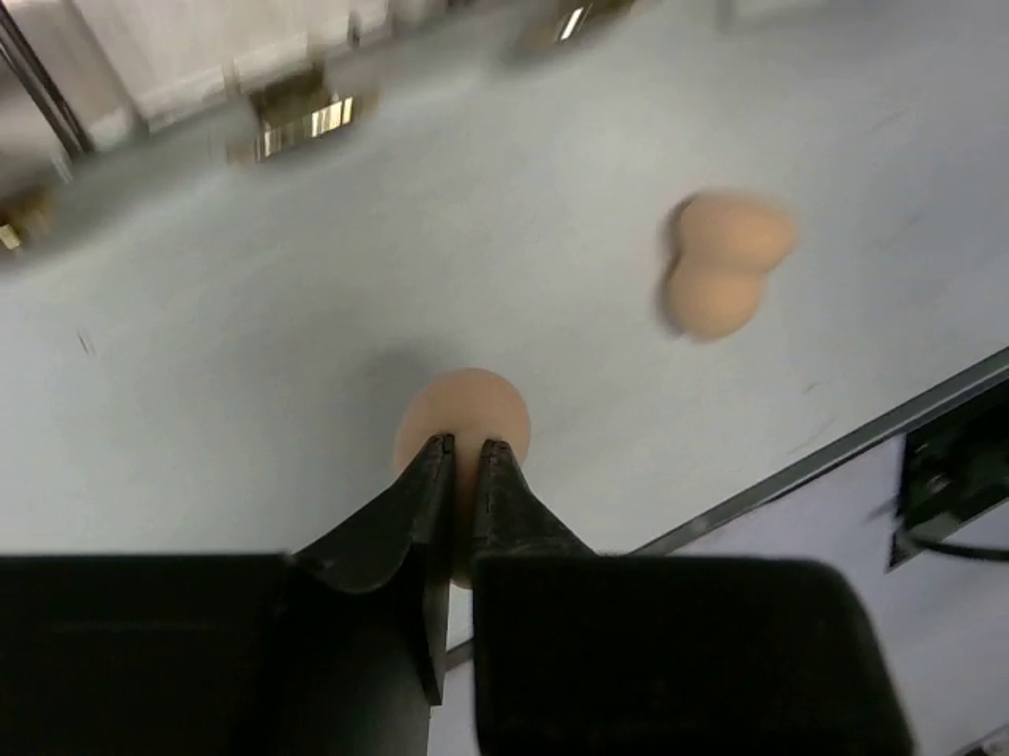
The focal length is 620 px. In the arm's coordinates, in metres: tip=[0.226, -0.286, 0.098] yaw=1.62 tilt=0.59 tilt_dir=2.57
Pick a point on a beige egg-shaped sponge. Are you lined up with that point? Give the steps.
Beige egg-shaped sponge: at (461, 421)
Spot straight below the gripper: (396, 345)
Offset right in the picture ≈ -0.002 m
Offset up in the picture ≈ 0.008 m, after correcting for the viewing angle (in raw pixels, the point is below the landing spot)
Picture right, in the arm's axes = (cos(yaw), sin(yaw)) = (cos(1.62), sin(1.62)) = (-0.049, 0.999)
Picture up, in the arm's axes = (-sin(yaw), cos(yaw)) = (-0.999, -0.049)
Move = offset right * picture right + offset up * picture up = -0.002 * (-0.049, 0.999) + 0.008 * (-0.999, -0.049) = (-0.008, -0.002) m
New position = tip + move = (0.226, -0.286) + (-0.008, -0.002) = (0.218, -0.288) m
Length of the move = sqrt((-0.008)^2 + (-0.002)^2) = 0.008 m
Lined up (within 0.02 m)? 0.008 < 0.02, so yes
